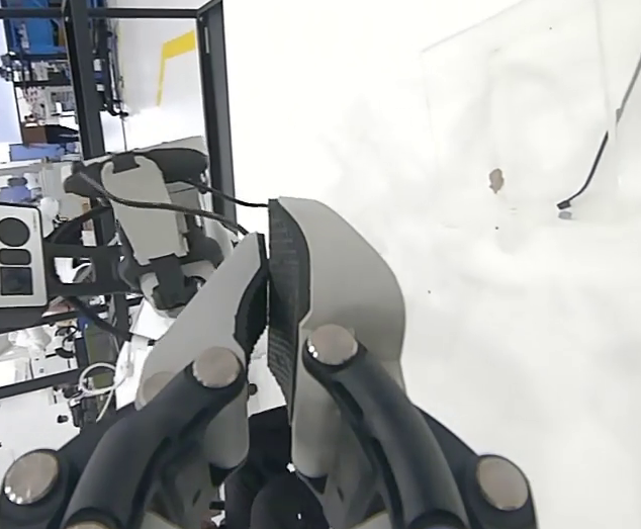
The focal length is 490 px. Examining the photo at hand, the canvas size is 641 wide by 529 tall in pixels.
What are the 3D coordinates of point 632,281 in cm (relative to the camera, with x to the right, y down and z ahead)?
(13.7, 0.9, 22.5)

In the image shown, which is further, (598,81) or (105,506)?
(598,81)

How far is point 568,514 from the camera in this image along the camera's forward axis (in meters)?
0.286

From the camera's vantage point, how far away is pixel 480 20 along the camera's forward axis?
257mm

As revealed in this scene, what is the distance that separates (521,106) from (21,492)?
0.259 metres

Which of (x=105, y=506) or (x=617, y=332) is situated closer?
(x=105, y=506)

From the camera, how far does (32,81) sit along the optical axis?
3403mm

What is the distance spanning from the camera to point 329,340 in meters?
0.088

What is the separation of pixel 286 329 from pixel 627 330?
192 mm

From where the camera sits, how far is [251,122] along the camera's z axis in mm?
564

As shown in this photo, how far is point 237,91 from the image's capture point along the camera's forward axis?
577mm

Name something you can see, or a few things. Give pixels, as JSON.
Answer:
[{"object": "clear box", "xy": [591, 97]}]

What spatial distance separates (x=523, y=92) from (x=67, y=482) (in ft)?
0.837

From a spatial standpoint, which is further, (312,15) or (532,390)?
(312,15)

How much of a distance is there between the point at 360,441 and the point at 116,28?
4.262 m

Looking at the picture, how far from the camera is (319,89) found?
42.0 centimetres

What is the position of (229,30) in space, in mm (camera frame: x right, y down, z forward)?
(-115, -281, 563)

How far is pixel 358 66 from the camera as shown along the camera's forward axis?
1.195 ft
